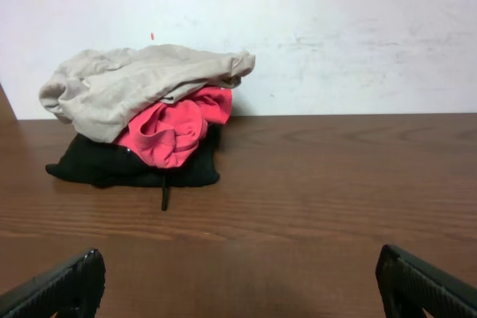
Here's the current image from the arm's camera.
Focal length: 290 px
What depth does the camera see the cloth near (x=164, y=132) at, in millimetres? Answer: 346 mm
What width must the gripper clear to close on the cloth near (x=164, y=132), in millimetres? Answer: 68 mm
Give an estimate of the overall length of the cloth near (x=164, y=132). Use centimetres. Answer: 13.5 cm
